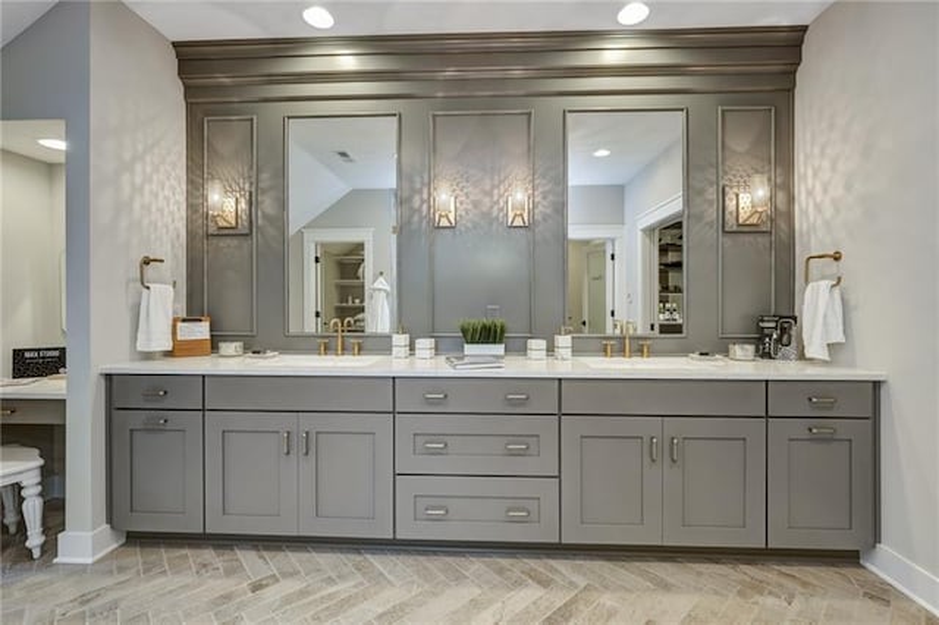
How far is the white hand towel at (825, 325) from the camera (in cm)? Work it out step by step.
Endpoints: (819, 280), (826, 361)
Physical span ≈ 39.7 cm
Span in the image = sqrt((826 - 819)^2 + (361 - 280)^2) = 81 px
Focal length ≈ 470 px
Depth = focal length * physical span / span in the image = 470 * 39.7 / 81 = 230.4 cm
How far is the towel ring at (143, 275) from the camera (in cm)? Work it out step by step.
Endpoints: (139, 281), (175, 281)
Physical span ≈ 19.4 cm
Span in the image = 175 - 139 = 36 px
Depth = focal length * physical span / span in the image = 470 * 19.4 / 36 = 253.3 cm
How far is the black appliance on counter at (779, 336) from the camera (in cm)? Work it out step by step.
Endpoints: (775, 314), (775, 359)
Physical span ≈ 24.6 cm
Span in the image = 359 - 314 = 45 px
Depth = focal length * physical span / span in the image = 470 * 24.6 / 45 = 256.9 cm
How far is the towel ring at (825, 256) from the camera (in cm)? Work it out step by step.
Endpoints: (804, 278), (842, 253)
Physical span ≈ 23.0 cm
Span in the image = sqrt((842 - 804)^2 + (278 - 253)^2) = 45 px
Depth = focal length * physical span / span in the image = 470 * 23.0 / 45 = 240.2 cm
